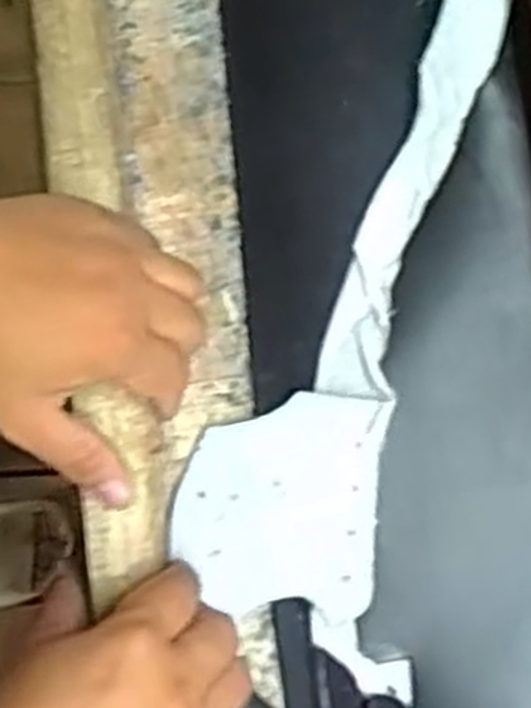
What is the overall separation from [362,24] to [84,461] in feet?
0.92

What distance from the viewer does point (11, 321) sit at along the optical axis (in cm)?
39.3

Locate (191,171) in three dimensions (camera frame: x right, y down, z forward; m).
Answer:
(-0.036, -0.089, 0.503)

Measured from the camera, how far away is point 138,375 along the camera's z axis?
423 mm

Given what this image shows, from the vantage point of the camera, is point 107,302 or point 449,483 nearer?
point 107,302

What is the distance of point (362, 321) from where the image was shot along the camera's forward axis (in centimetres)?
52.1

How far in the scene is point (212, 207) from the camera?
503mm

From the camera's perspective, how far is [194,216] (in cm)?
50.1

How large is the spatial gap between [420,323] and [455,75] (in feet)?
0.42

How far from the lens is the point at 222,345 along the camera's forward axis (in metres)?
0.50

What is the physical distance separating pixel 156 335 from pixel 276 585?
13.8cm

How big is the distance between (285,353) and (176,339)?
87 mm

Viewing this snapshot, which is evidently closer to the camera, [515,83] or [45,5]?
[45,5]

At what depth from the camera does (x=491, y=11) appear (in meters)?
0.53

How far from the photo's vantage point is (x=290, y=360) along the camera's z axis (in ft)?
1.66

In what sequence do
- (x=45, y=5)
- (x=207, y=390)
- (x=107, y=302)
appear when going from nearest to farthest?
(x=107, y=302)
(x=45, y=5)
(x=207, y=390)

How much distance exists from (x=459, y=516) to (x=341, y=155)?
18.7cm

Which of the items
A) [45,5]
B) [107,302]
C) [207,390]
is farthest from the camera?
[207,390]

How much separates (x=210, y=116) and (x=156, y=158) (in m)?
0.04

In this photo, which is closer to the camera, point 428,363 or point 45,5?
point 45,5

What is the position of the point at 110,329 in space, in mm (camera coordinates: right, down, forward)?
(-60, -10, 398)

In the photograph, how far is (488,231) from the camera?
1.717 ft

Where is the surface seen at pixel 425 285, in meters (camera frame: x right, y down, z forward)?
(0.079, -0.035, 0.525)
